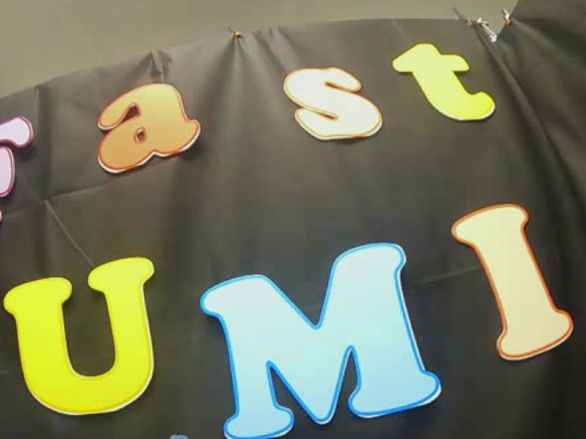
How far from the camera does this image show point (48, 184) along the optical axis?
790 mm

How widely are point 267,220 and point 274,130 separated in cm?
23.2

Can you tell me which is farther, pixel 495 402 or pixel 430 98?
pixel 430 98

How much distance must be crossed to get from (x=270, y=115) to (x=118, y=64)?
0.440m

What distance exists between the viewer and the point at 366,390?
1.982ft

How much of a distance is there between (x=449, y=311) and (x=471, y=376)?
0.126m

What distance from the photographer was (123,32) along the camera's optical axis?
2.253m

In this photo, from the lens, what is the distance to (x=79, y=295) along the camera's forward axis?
676 millimetres

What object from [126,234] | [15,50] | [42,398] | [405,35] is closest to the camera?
[42,398]

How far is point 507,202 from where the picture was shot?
76.0 cm

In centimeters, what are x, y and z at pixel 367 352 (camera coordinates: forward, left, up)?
(63.0, -12.4, -22.4)

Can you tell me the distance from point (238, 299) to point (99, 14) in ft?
7.394

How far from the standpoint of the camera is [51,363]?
0.606 m

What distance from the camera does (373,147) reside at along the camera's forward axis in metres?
0.827

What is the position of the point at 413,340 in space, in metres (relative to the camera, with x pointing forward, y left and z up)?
(0.639, -0.199, -0.202)

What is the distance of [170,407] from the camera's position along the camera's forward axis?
58.7 centimetres

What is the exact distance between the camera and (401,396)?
1.967ft

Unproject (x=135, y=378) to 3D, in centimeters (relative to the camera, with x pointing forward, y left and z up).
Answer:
(60.6, 24.6, -28.8)

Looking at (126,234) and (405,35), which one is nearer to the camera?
(126,234)

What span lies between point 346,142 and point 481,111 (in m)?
0.348

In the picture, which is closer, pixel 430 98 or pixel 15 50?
pixel 430 98

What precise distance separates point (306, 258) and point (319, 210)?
0.105 meters

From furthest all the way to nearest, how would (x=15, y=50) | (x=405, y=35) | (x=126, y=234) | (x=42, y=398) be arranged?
(x=15, y=50)
(x=405, y=35)
(x=126, y=234)
(x=42, y=398)
